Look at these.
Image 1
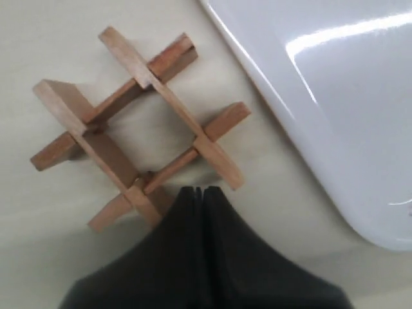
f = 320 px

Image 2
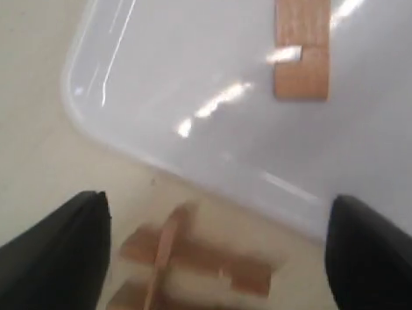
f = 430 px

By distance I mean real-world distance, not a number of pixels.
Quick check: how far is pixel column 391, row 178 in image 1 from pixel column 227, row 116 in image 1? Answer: 7.7 centimetres
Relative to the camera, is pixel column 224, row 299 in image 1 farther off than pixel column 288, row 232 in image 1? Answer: No
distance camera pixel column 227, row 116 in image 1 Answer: 11.6 centimetres
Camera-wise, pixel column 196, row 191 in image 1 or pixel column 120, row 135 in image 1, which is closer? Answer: Pixel column 196, row 191 in image 1
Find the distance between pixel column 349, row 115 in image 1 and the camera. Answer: 13.4 centimetres
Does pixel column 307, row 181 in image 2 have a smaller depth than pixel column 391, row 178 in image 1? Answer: No
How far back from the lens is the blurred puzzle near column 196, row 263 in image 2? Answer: 22.2 centimetres
